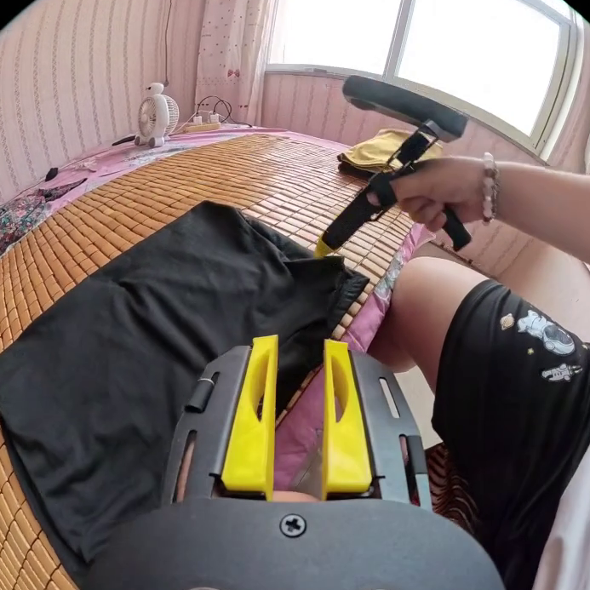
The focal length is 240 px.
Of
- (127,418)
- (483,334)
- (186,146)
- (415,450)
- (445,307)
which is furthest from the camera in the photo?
(186,146)

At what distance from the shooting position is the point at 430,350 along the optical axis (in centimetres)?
27.0

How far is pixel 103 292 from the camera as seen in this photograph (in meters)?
0.267

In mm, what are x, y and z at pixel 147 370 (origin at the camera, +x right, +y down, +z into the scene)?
(-146, 69, 202)

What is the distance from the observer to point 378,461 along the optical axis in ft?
0.184

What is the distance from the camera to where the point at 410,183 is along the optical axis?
0.228 m

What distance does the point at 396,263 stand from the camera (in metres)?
0.396

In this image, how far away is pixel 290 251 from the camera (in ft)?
1.085

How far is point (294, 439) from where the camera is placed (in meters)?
0.196

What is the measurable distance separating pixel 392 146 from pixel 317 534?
0.832m

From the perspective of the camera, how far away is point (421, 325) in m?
0.294

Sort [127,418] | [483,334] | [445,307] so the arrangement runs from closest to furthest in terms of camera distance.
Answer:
1. [127,418]
2. [483,334]
3. [445,307]

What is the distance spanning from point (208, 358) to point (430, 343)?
0.265 meters

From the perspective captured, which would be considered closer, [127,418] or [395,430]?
[395,430]

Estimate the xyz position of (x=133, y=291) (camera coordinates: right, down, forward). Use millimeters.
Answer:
(-208, -12, 271)

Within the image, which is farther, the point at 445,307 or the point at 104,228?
the point at 104,228

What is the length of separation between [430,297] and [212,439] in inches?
12.39

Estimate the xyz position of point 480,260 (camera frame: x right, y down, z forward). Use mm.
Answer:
(1265, -288, 1357)

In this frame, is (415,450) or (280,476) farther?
(280,476)

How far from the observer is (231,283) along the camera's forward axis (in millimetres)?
293

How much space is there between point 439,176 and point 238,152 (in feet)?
2.339

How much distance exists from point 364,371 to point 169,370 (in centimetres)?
19.2

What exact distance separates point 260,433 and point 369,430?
0.116 ft
